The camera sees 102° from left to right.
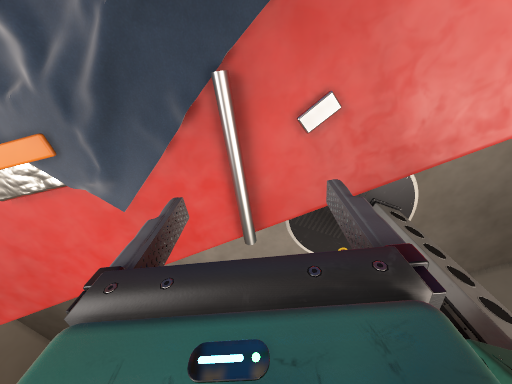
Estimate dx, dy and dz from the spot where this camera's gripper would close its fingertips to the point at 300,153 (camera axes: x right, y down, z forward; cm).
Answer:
(6.1, -5.8, 11.5)

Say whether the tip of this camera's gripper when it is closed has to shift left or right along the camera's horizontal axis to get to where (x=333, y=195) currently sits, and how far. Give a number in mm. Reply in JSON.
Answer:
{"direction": "right", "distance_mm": 53}

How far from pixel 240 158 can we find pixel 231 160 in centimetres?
1.2

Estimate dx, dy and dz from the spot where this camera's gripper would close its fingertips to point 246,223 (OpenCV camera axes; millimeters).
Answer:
(-13, 41, 146)

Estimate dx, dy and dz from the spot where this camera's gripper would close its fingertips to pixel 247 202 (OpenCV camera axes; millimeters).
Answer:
(-11, 9, 132)

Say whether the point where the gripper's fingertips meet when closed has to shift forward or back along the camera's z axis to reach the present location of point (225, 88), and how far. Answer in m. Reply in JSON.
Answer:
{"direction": "forward", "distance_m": 0.064}

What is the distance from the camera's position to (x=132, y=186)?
0.306m

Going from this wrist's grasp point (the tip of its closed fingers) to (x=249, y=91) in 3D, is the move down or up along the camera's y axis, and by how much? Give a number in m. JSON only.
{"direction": "up", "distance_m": 0.125}

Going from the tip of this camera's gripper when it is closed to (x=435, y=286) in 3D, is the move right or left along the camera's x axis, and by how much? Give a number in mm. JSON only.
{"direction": "right", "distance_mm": 63}

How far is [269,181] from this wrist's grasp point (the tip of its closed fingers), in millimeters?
138

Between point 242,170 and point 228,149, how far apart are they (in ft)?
0.108

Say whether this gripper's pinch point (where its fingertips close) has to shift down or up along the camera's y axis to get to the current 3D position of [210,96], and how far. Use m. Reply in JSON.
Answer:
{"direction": "up", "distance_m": 0.121}

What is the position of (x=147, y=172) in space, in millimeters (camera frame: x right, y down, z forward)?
(-153, -28, 295)

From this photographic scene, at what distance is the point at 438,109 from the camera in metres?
0.252

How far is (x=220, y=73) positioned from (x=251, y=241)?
0.756 ft

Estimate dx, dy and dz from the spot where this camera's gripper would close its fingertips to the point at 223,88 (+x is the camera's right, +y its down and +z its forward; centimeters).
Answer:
(-3.4, -11.9, 6.4)

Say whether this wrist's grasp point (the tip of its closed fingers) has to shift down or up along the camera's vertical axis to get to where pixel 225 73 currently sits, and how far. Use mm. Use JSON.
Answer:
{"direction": "up", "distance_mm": 133}

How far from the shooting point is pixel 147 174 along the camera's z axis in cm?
29.6

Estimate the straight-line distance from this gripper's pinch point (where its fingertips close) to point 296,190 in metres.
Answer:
0.154

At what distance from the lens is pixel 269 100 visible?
0.251 metres
